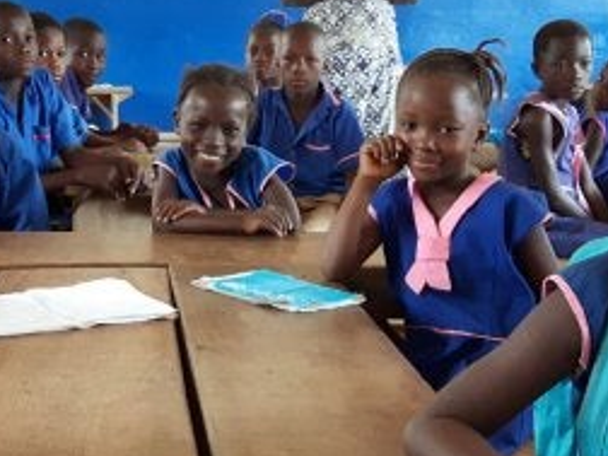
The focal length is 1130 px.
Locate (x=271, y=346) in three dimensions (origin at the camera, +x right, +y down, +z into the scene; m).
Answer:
(-0.05, 0.16, 1.58)

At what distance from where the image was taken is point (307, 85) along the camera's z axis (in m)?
3.80

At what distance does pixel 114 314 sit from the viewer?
166cm

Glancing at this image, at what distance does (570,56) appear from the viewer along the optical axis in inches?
161

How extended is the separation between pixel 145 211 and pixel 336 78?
5.72 feet

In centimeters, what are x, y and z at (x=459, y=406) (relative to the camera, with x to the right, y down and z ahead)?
(16, 19, 121)

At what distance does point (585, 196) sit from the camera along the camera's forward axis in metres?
3.68

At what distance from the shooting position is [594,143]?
4090mm

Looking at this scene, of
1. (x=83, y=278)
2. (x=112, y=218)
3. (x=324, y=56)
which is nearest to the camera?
(x=83, y=278)

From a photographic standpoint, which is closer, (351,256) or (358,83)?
(351,256)

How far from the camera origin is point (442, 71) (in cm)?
215

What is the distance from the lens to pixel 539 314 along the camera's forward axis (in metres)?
1.24

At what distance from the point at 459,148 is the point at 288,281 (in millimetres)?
423

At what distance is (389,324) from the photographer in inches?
102

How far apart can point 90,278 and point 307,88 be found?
6.42 feet

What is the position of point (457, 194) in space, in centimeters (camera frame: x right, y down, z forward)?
(28, -6, 211)

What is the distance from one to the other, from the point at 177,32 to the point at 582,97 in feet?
10.9

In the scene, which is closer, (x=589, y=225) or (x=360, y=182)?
(x=360, y=182)

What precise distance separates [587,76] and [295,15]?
3.36m

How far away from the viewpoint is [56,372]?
1.42m

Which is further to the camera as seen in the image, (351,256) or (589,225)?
(589,225)

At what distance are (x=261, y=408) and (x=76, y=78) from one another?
12.7 feet

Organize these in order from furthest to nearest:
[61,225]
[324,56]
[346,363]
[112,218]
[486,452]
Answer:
[324,56], [61,225], [112,218], [346,363], [486,452]
